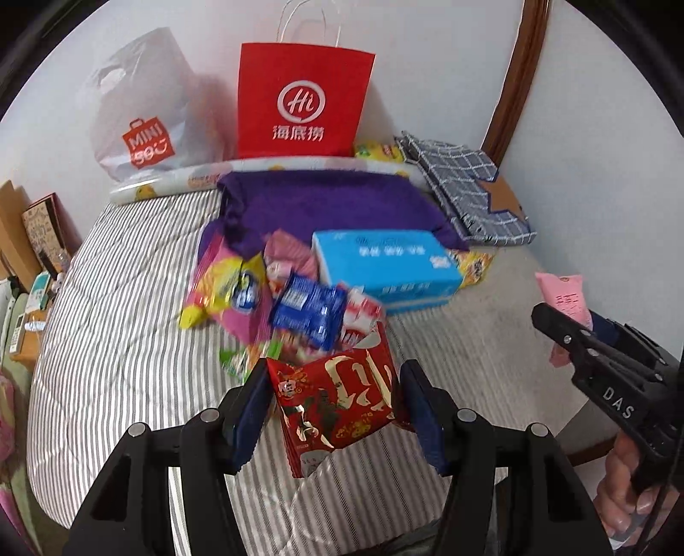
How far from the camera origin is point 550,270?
52.2 cm

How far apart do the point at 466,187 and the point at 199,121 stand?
551mm

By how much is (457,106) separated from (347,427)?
77.6cm

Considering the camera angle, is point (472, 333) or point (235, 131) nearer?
point (472, 333)

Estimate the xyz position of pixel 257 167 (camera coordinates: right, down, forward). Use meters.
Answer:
(-0.140, -0.223, 0.398)

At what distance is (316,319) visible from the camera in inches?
8.22

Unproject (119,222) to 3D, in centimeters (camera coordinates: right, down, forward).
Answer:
(-38.1, -13.0, 32.4)

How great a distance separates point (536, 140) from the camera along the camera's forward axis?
1.517 feet

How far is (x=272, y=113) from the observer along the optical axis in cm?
37.6

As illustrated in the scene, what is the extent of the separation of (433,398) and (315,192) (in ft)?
1.386

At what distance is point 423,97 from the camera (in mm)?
490

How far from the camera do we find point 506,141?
55.7 centimetres

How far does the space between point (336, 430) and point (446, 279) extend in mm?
223

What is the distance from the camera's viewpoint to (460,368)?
260 mm

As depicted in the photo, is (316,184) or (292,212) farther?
(316,184)

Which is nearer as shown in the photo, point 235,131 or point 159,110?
point 159,110

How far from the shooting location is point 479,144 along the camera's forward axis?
2.038 feet
